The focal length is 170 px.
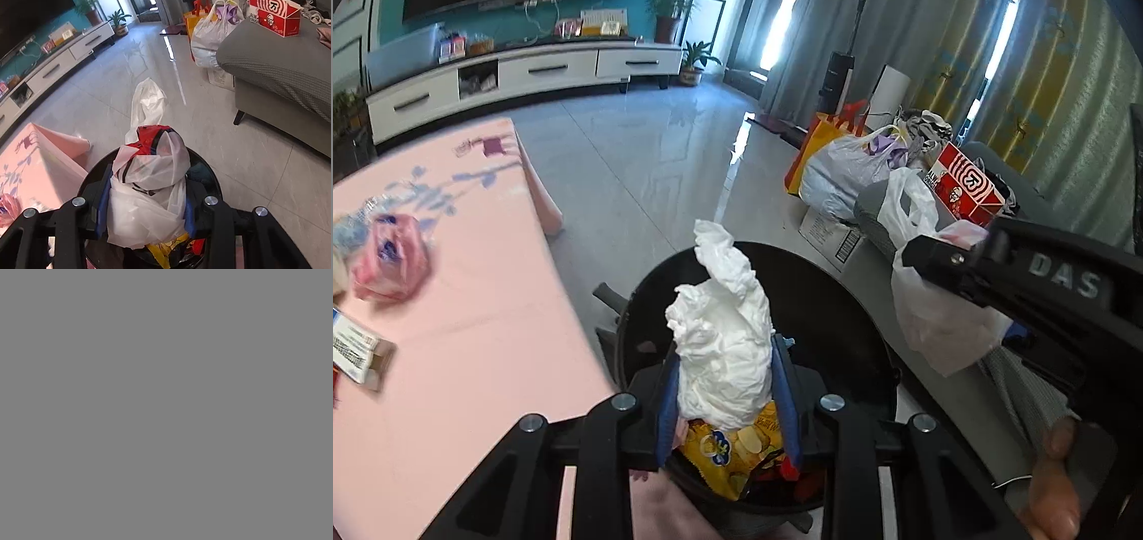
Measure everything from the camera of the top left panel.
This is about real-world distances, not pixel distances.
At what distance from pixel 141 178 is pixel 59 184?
314 millimetres

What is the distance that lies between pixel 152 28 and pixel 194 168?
227.3 centimetres

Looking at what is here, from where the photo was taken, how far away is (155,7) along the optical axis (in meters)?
2.191

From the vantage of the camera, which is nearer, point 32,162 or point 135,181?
point 135,181

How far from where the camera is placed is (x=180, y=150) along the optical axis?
0.104 m

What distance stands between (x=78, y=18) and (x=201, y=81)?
1835 mm

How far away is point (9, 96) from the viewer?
3.962 ft

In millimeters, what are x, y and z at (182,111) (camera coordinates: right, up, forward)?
(93, 118, 908)

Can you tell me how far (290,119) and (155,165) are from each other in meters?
0.596

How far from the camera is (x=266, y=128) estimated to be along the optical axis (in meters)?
0.705

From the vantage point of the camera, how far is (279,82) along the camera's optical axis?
1.277 feet

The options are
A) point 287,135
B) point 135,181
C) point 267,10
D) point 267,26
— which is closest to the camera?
point 135,181

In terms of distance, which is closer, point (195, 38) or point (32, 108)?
point (195, 38)

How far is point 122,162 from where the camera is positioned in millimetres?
96

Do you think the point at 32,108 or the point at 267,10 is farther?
the point at 32,108

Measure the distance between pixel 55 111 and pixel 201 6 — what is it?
57.33 inches

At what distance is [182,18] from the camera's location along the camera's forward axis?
1.716 m

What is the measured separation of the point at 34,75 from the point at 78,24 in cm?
88.7

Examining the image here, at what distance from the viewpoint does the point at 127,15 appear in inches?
78.47

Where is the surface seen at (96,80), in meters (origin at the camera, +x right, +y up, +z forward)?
(-0.617, 0.489, 1.425)

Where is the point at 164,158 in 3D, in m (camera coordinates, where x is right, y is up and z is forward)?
(-0.001, -0.014, 0.098)

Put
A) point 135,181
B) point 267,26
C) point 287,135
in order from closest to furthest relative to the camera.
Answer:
1. point 135,181
2. point 267,26
3. point 287,135

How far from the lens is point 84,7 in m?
1.587
